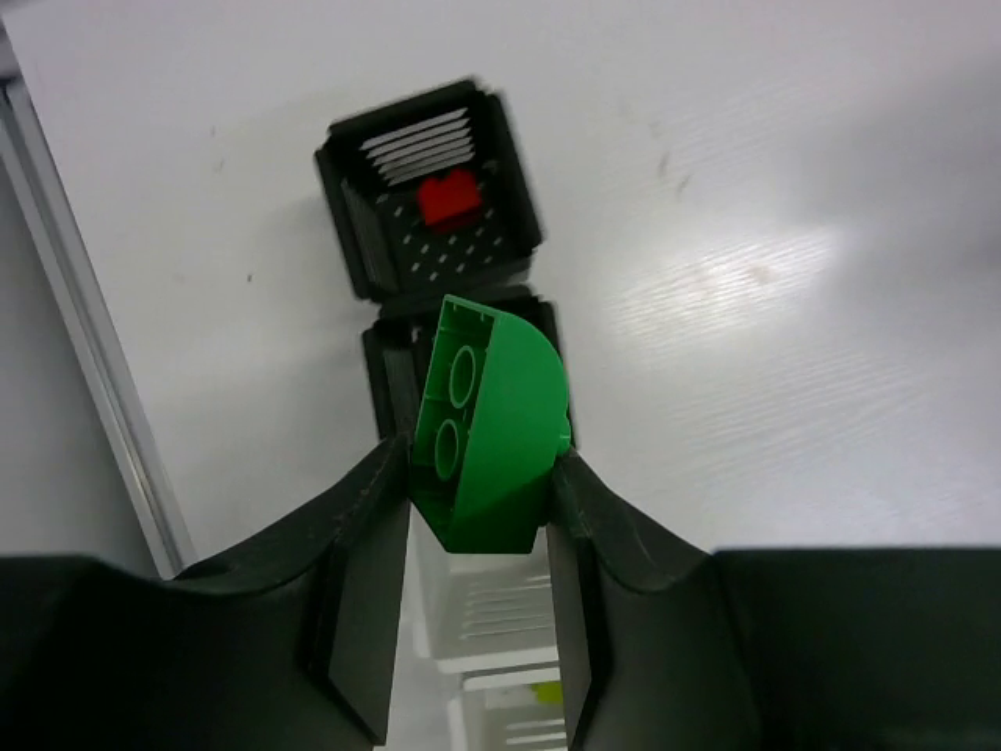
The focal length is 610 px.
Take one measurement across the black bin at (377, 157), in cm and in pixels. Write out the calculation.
Real size: about 8.5 cm
Edge pixels: (334, 226), (522, 169)
Apparent size = sqrt((522 - 334)^2 + (226 - 169)^2) = 196 px
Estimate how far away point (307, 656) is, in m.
0.069
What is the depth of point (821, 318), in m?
0.367
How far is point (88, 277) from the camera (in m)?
0.377
